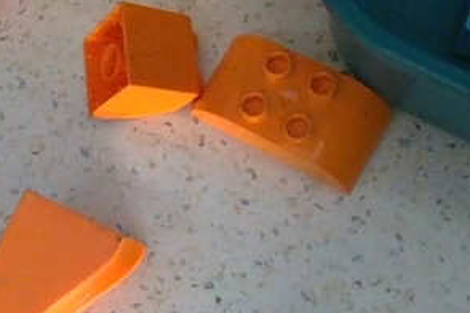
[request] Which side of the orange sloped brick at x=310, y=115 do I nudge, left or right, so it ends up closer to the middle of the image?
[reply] right
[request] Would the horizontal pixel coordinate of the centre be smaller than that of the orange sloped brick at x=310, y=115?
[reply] yes
